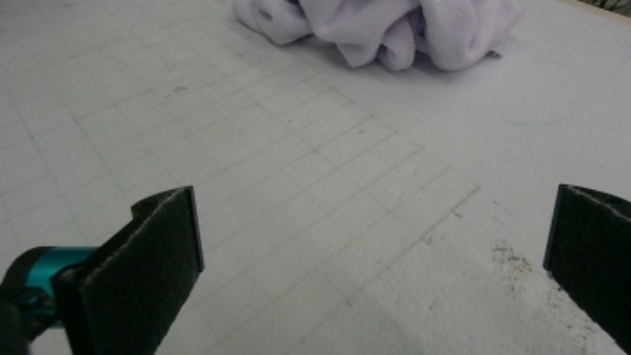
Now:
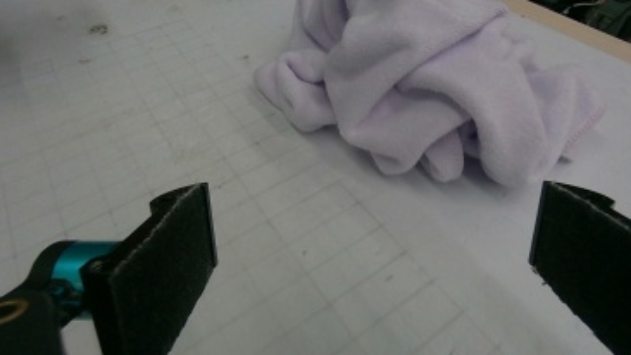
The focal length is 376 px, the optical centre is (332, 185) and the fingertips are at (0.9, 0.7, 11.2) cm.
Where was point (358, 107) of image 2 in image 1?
[328, 4]
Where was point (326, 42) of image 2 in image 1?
out of view
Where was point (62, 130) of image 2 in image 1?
[57, 53]
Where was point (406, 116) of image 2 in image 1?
[365, 10]
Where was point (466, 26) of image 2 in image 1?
out of view
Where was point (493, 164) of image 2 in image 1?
[437, 40]
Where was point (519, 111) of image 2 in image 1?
out of view
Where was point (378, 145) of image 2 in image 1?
[345, 35]
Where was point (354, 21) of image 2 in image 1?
out of view
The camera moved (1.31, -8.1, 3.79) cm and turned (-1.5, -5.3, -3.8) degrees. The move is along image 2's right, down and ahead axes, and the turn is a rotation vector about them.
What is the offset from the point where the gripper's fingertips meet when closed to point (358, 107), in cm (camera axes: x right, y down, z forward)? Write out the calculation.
Same point in image 1: (328, 4)
Lens distortion: small
Without the rotation = (328, 4) rotated by (1.5, 5.3, 3.8) degrees = (376, -8)
Disparity in y = -8 - 107 = -115 px
Pixels from centre = -8 - 185 = -193 px
Depth = (focal length * move down - pixels from centre * move ahead) / disparity = (376 * (-8.1) - (-193) * 3.79) / (-115) = (-3045.6 - (-731.47)) / (-115) = -2314.13 / (-115) = 20.1 cm
Right of the camera = (x - centre x) * depth / focal length = (358 - 332) * 20.1 / 376 = 1.4 cm
Down from the camera = (y - centre y) * depth / focal length = (107 - 185) * 20.1 / 376 = -4.2 cm
From the fingertips = (right, down, depth) - fingertips = (1.4, -4.2, 20.1) - (0.9, 0.7, 11.2) = (0.5, -4.9, 8.9) cm
Is that point where the fingertips would close? no
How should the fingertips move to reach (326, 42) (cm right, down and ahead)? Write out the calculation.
Same point in image 1: out of view, so can't triangulate
Estimated depth ~ 26.1 cm
Right of the camera = (x - centre x) * depth / focal length = (326 - 332) * 26.1 / 376 = -0.4 cm
Down from the camera = (y - centre y) * depth / focal length = (42 - 185) * 26.1 / 376 = -9.9 cm
From the fingertips = (right, down, depth) - fingertips = (-0.4, -9.9, 26.1) - (0.9, 0.7, 11.2) = (-1.3, -10.6, 14.9) cm
Is that point where the fingertips would close? no
